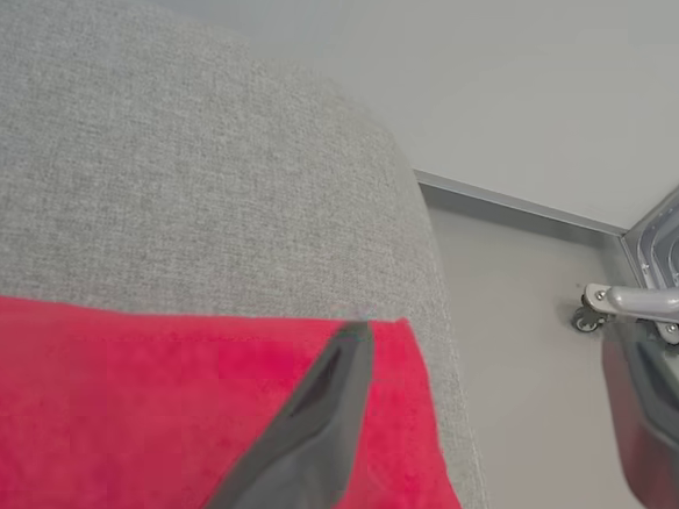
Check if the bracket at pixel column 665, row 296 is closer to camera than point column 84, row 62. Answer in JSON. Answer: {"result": false}
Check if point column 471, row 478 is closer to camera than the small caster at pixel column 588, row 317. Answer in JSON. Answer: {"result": true}
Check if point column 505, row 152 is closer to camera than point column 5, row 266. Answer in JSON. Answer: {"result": false}
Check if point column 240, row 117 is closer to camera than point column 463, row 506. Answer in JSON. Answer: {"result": false}
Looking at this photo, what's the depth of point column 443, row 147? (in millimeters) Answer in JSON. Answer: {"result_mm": 689}
